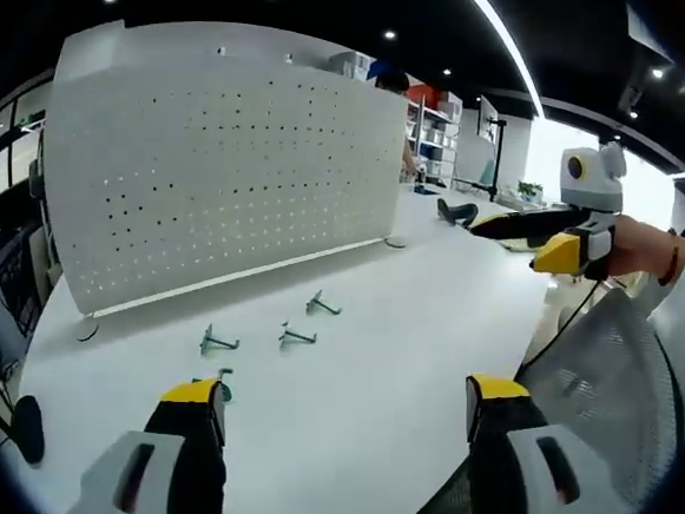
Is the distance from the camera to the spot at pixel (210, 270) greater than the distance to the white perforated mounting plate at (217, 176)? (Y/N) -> Y
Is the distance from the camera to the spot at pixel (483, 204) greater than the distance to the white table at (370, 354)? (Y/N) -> Y
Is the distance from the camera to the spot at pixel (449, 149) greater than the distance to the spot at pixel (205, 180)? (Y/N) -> Y
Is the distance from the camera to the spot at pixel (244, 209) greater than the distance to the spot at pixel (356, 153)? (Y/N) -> N
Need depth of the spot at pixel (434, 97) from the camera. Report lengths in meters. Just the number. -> 3.955
